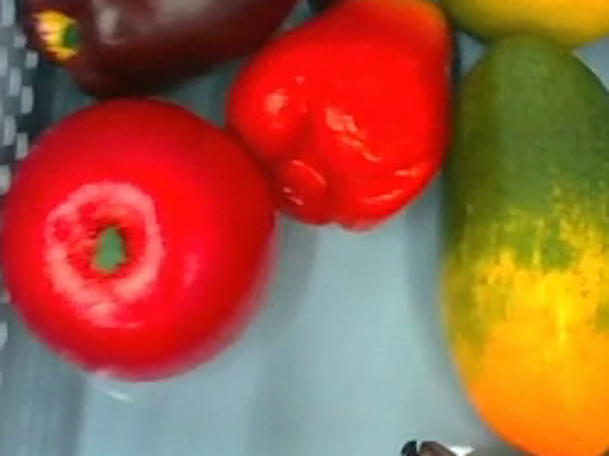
> Sweeping across the picture rightward, which of the round red toy fruit located at [139, 218] or the red pepper located at [341, 102] gets touched last?
A) the red pepper
B) the round red toy fruit
A) the red pepper
> If the image were rotated 180 degrees, which side of the red pepper located at [341, 102] would the round red toy fruit located at [139, 218] be on, left or right?
A) right
B) left
A) right
> With y measured upward from the image's bottom edge, is the y of the round red toy fruit located at [139, 218] greater than the y of the red pepper located at [341, 102]?
A) yes
B) no
B) no
